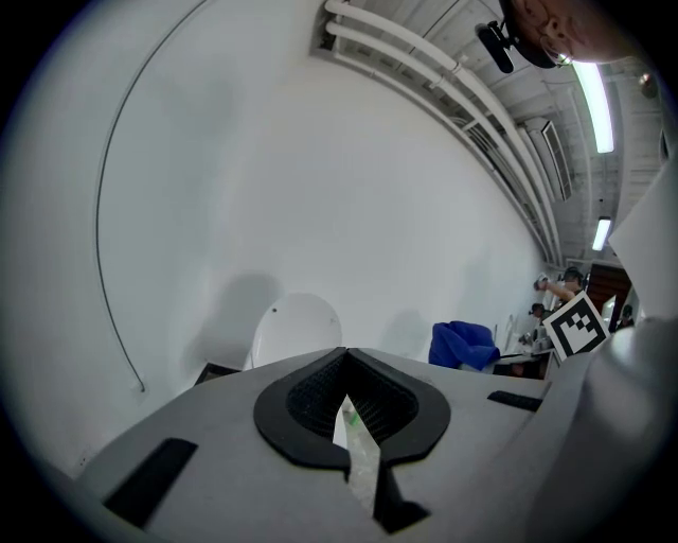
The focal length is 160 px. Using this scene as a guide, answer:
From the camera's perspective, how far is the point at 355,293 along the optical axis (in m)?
1.049

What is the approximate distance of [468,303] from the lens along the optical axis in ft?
4.774

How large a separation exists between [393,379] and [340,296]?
0.964m

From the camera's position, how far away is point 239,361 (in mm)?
894

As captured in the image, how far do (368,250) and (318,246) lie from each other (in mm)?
322

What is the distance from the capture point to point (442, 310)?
4.381 ft

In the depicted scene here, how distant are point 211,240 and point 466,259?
2.029 m

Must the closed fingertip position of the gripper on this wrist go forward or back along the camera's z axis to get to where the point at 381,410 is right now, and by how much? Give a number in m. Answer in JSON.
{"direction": "back", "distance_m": 0.042}

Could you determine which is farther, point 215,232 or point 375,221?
point 375,221

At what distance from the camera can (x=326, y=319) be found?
68.9cm

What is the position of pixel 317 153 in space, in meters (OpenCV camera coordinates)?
(-0.160, -0.708, 0.833)

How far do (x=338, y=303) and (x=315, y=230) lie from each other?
0.485m

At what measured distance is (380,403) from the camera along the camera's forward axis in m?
0.069

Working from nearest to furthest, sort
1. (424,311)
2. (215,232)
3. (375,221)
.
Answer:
1. (215,232)
2. (375,221)
3. (424,311)

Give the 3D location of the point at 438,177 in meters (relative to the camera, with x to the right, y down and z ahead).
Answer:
(0.774, -0.765, 1.098)

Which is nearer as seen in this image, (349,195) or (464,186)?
(349,195)

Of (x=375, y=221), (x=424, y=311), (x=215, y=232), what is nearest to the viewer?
(x=215, y=232)

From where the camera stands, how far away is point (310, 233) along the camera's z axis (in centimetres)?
90.9

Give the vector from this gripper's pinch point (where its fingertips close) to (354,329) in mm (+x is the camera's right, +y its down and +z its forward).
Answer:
(67, 366, 988)

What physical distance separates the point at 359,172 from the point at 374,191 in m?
0.156

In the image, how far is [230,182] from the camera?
2.371 ft

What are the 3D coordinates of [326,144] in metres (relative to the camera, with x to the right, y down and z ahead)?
(-0.105, -0.778, 0.838)

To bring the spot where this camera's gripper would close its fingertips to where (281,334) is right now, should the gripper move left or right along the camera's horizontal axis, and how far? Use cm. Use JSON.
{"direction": "left", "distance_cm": 28.1}

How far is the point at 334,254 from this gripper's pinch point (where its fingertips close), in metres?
0.872

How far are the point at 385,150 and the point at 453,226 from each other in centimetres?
86.2

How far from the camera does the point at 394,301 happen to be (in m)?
1.154

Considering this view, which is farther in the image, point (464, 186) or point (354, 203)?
point (464, 186)
